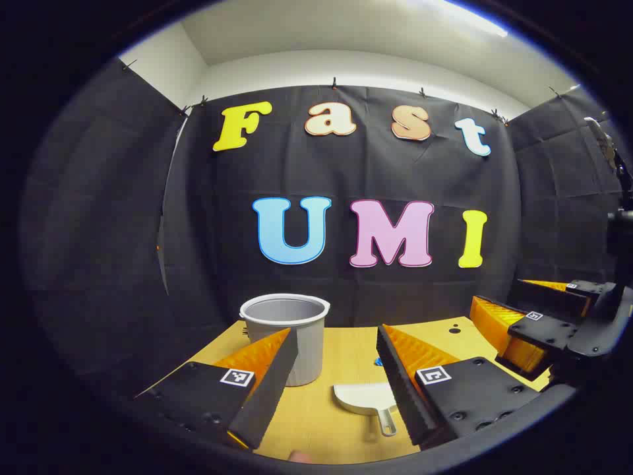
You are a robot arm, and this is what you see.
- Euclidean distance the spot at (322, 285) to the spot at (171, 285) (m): 0.750
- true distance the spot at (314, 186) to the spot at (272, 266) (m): 0.414
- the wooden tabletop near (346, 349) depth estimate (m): 0.653
